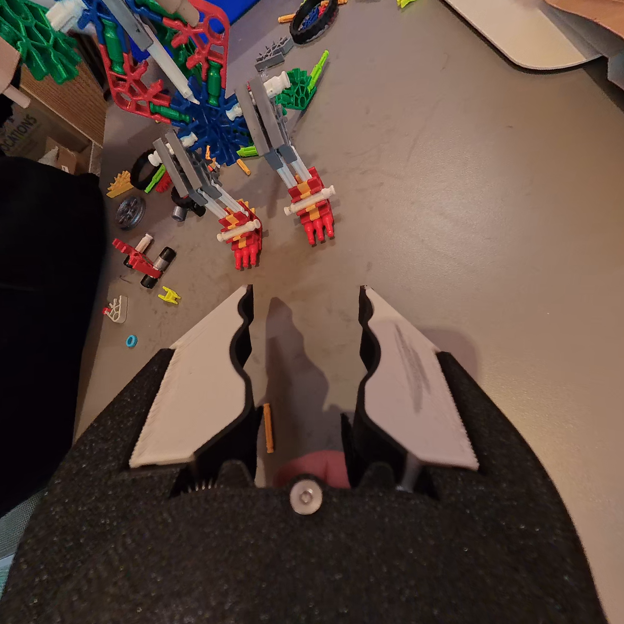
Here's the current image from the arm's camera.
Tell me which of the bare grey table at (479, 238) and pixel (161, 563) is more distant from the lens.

the bare grey table at (479, 238)

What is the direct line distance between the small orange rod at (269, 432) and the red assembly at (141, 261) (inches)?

approx. 6.7 inches

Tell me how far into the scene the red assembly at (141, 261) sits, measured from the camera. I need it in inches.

approx. 8.7 inches

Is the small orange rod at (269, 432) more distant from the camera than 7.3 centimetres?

yes

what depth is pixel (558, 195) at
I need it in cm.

approx. 13.1 centimetres

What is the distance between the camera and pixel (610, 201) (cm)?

approx. 12.2 centimetres

